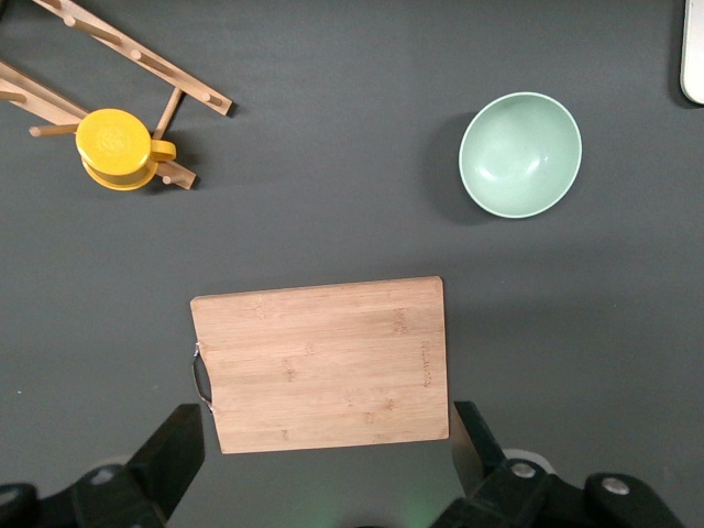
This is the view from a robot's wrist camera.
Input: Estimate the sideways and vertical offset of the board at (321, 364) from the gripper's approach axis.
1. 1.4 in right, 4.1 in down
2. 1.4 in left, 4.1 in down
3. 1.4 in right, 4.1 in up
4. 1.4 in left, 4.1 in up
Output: 2
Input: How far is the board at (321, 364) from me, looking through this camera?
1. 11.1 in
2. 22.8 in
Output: 2
